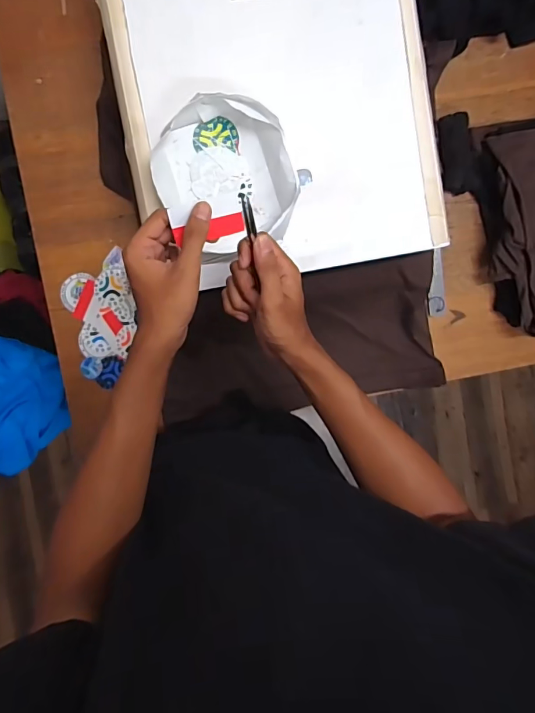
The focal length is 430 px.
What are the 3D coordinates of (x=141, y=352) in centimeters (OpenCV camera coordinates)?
(-11.7, -0.7, 38.8)

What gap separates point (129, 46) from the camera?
0.492 meters

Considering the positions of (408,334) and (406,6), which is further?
(408,334)

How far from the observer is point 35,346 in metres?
0.839

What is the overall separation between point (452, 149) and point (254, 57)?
14.76 inches

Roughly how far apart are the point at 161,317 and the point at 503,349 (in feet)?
2.135

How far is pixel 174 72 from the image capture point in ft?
1.667

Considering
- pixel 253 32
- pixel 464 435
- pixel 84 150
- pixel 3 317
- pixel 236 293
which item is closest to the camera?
pixel 236 293

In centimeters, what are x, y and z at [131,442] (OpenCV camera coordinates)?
(-12.7, 7.5, 40.0)

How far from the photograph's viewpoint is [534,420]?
171.7 centimetres

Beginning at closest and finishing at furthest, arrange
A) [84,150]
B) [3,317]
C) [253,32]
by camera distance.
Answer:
[253,32] → [84,150] → [3,317]

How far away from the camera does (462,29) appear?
659 mm

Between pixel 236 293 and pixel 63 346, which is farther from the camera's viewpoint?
pixel 63 346

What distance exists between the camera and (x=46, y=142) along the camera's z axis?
0.639m

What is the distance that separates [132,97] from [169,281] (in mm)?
305

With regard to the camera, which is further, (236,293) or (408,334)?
(408,334)

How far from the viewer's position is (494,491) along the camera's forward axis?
1.726 m

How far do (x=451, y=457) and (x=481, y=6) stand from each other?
141.6 centimetres

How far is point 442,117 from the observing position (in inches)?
27.71

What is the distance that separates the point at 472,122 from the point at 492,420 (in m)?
1.227

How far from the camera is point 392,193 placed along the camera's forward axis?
577 mm

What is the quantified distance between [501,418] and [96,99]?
5.416 ft

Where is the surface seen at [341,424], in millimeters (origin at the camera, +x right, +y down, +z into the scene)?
(72, 64, 464)
